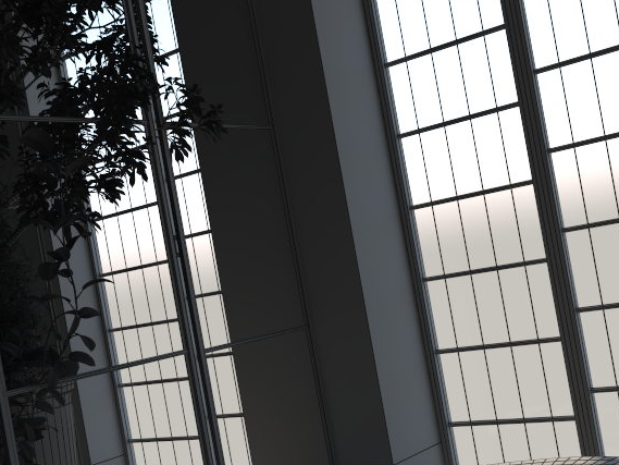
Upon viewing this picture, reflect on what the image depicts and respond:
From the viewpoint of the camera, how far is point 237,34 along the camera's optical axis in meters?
5.57

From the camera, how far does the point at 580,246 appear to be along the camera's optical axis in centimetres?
508

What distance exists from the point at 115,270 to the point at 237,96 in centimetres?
212

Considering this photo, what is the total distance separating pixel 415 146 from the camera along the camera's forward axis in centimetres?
560

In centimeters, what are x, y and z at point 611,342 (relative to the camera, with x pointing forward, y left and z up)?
(501, -155, -57)

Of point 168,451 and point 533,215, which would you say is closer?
point 533,215

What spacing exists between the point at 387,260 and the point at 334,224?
41cm

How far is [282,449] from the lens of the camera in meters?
5.58

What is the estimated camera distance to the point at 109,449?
7.05 meters

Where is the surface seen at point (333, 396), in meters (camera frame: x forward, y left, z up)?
(5.35, -0.13, -0.91)

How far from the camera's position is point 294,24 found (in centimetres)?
534

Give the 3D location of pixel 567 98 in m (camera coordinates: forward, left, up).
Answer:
(5.07, -1.32, 0.68)

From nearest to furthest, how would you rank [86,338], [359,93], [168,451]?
[86,338], [359,93], [168,451]

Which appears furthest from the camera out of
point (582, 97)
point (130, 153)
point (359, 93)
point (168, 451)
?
point (168, 451)

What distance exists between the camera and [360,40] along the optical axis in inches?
221

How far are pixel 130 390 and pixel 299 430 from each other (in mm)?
2079

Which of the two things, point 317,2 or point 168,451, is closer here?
point 317,2

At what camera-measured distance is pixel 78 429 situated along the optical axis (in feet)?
22.8

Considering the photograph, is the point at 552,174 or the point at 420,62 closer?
the point at 552,174

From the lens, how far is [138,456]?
7122 millimetres

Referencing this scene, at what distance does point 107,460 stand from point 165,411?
0.61 meters

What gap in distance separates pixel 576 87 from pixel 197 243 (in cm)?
277

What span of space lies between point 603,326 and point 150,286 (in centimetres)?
326
